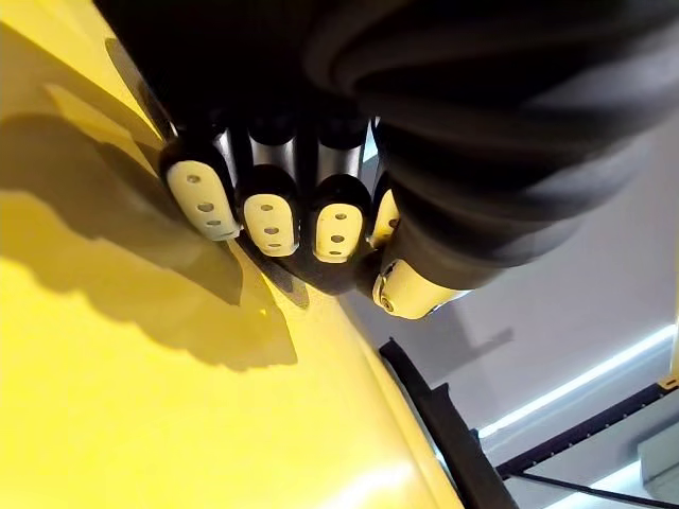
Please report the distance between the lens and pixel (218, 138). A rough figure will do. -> 91 millimetres.
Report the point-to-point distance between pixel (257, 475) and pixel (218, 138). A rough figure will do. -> 95 millimetres.
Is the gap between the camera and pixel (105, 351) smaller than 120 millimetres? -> Yes.
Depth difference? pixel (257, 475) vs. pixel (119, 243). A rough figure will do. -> 27 millimetres.
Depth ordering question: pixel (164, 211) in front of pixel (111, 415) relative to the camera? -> No.
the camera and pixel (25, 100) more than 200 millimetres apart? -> No.
